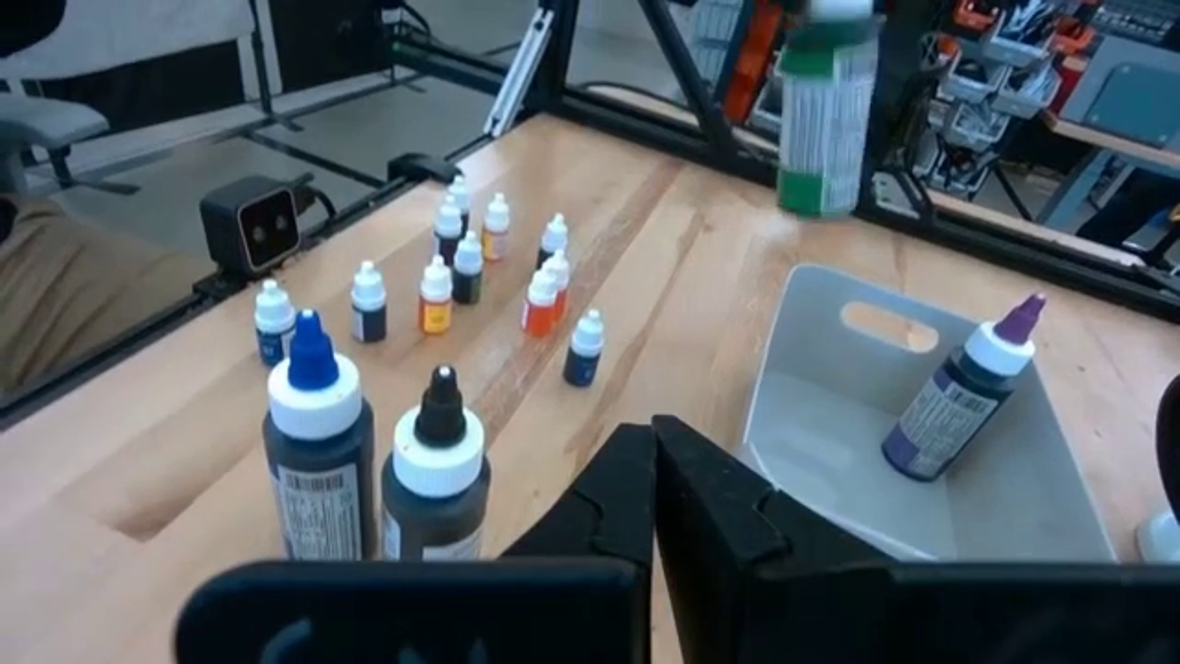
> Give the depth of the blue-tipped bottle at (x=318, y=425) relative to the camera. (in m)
About 0.186 m.
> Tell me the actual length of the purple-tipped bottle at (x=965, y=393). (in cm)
About 11.9 cm.
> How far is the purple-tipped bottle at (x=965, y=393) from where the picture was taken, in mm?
About 303 mm.
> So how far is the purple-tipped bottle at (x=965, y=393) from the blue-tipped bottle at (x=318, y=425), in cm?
About 29.9 cm.
